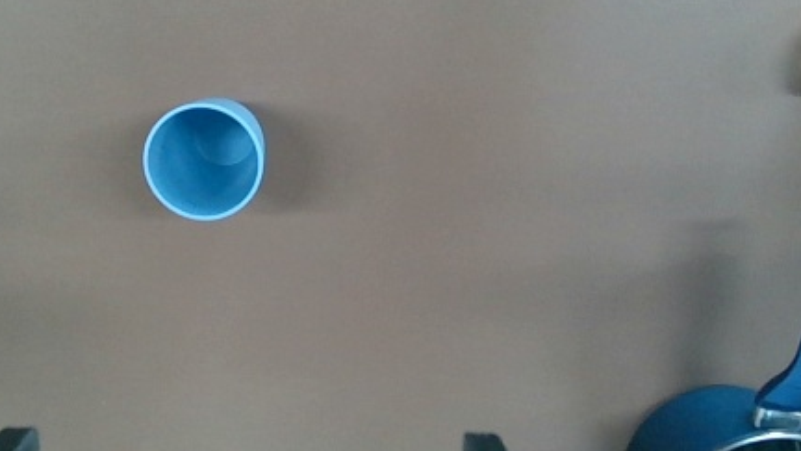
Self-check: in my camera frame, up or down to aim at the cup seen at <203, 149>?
Up.
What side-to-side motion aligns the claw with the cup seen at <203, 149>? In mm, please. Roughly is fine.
Left by 67 mm.
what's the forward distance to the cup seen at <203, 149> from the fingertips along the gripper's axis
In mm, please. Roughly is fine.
421 mm.
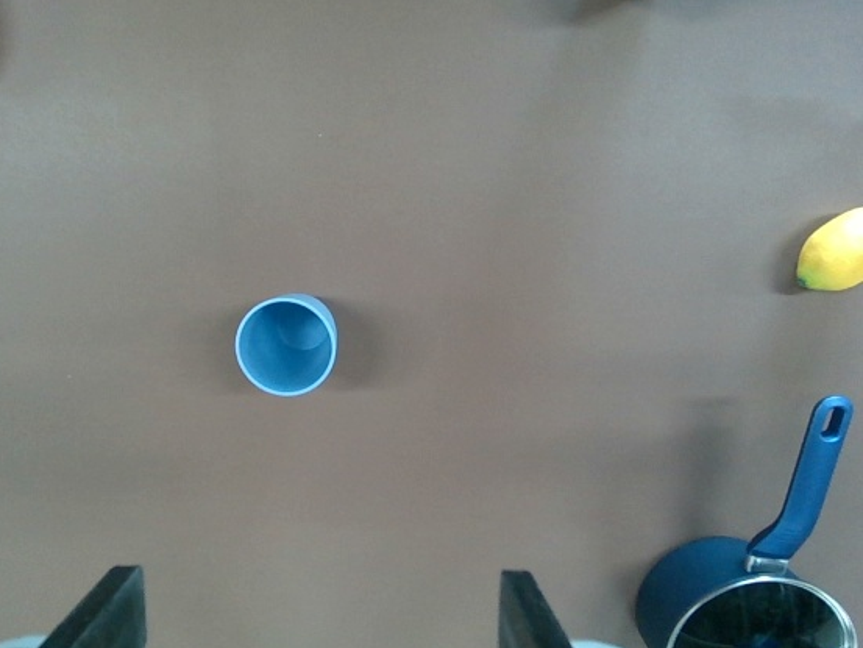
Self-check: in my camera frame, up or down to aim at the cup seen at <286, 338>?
Up.
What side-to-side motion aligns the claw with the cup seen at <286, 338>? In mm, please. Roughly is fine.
Left by 63 mm.
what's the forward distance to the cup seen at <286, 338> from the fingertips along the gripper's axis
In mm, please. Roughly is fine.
423 mm.
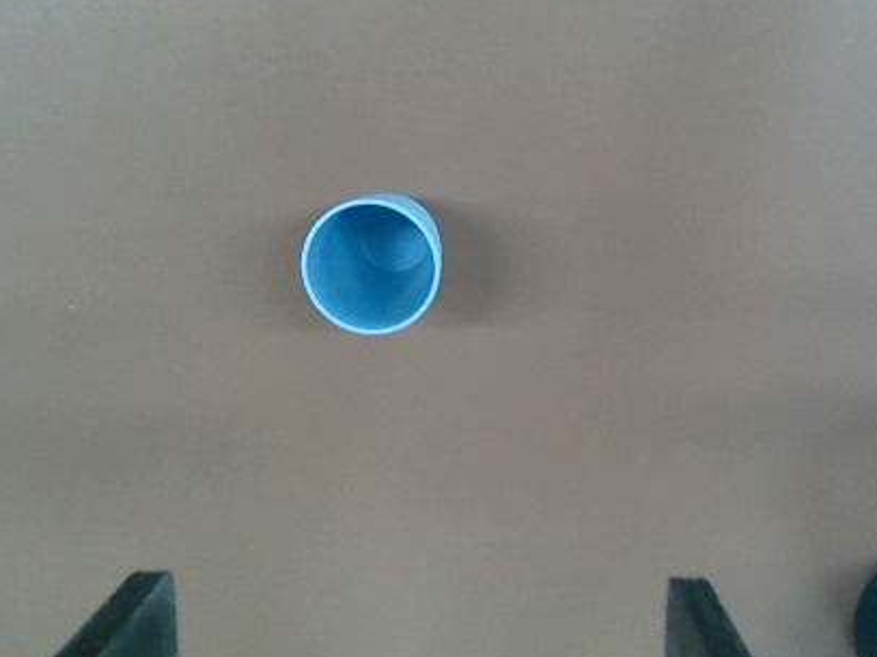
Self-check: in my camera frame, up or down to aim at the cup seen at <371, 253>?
Up.
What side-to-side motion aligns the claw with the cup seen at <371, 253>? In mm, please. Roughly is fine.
Left by 63 mm.
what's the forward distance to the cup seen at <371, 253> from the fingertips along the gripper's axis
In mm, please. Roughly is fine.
422 mm.
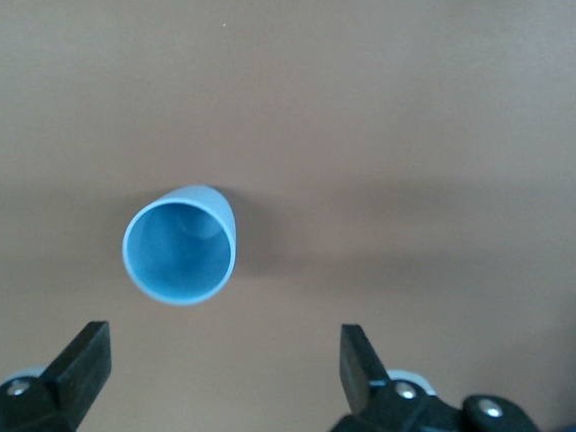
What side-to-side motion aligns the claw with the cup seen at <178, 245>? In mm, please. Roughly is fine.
Left by 57 mm.
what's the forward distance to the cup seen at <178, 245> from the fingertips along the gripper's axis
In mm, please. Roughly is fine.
196 mm.
